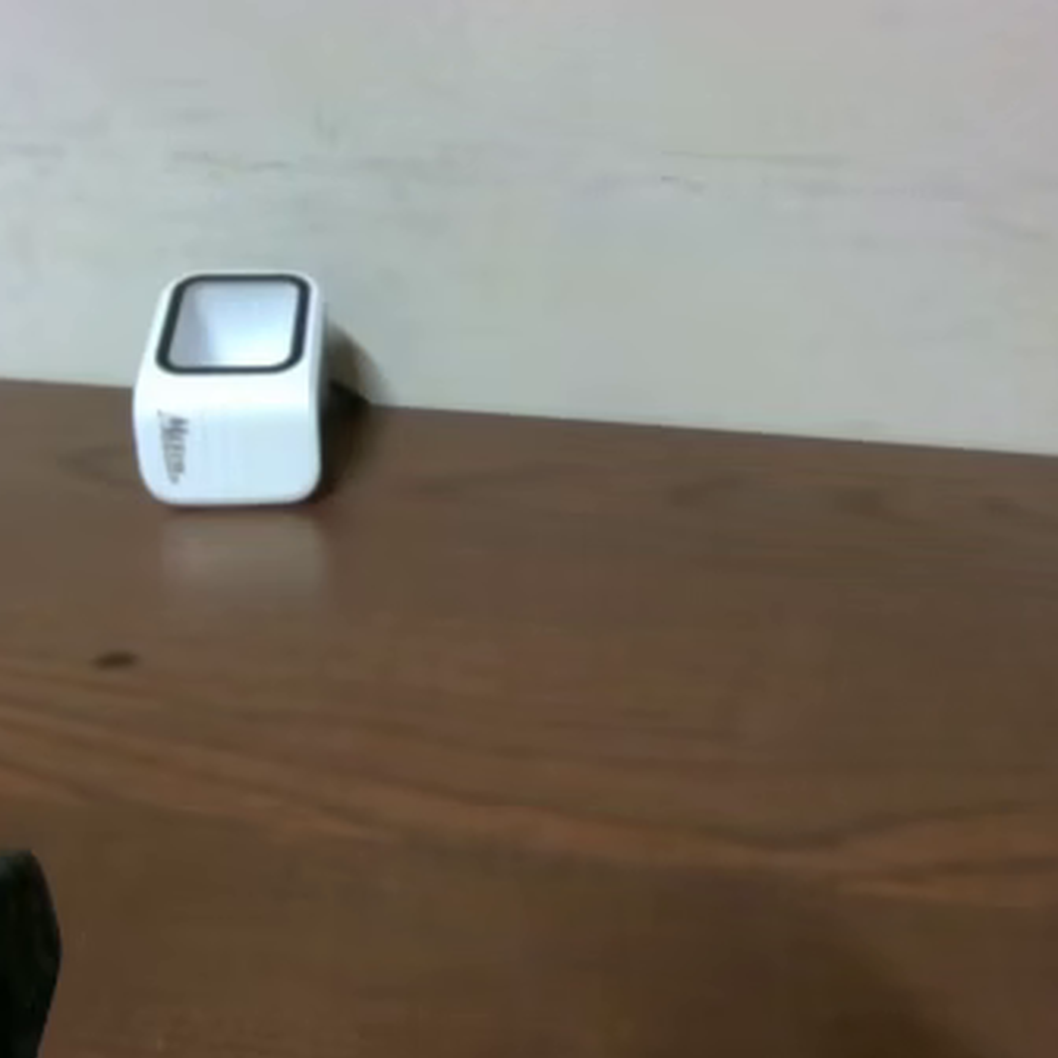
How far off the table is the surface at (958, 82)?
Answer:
Its height is 0.190 m.
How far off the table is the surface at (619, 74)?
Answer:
Its height is 0.188 m.
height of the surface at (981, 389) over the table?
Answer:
It's 0.033 m up.
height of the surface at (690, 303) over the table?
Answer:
It's 0.073 m up.
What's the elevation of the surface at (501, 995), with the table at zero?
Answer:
It's 0.000 m up.
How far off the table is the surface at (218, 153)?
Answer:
Its height is 0.142 m.
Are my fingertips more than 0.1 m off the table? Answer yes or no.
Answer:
yes
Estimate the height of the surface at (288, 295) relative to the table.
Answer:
Its height is 0.084 m.
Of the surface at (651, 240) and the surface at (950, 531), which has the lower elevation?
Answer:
The surface at (950, 531) is lower.
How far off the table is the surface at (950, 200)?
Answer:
Its height is 0.134 m.
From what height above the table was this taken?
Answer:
It's 0.241 m up.
